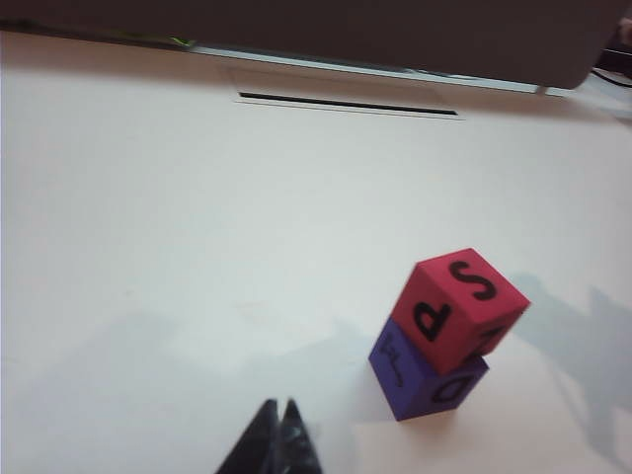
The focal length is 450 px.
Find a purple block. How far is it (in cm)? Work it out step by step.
Location: (416, 390)
Opposite edges: (369, 358), (463, 398)
Span in the image = √((463 − 369)² + (398 − 358)²) = 102 px
Real span ≈ 6.9 cm
Depth = focal length × real span / span in the image = 450 × 6.9 / 102 = 30.4 cm
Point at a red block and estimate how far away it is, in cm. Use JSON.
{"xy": [457, 306], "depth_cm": 25.5}
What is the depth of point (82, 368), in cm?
28.2
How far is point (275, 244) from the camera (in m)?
0.413
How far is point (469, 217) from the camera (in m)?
0.532
